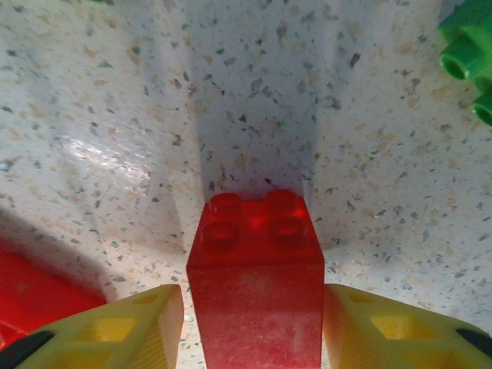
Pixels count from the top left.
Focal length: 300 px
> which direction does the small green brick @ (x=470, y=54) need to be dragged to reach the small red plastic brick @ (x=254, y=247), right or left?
Left
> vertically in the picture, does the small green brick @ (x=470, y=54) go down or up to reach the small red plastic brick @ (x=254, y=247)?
Down
